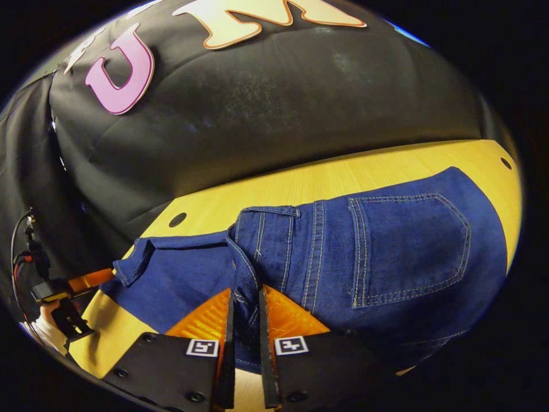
> How far back from the lens is the yellow wooden table at <339, 171>?
(a) 49.6 centimeters
(b) 28.4 centimeters
b
> Estimate the distance between the camera and the spot at <268, 330>.
(a) 13.9 centimeters
(b) 7.4 centimeters
b
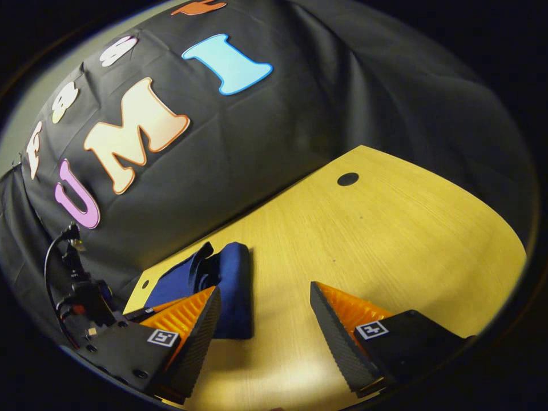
> How far back from the lens is the spot at <315, 264>?
(a) 28.6 centimeters
(b) 18.5 centimeters
a
> Estimate the distance between the camera and the spot at <409, 268>.
(a) 9.6 centimeters
(b) 35.3 centimeters
(c) 18.4 centimeters
c
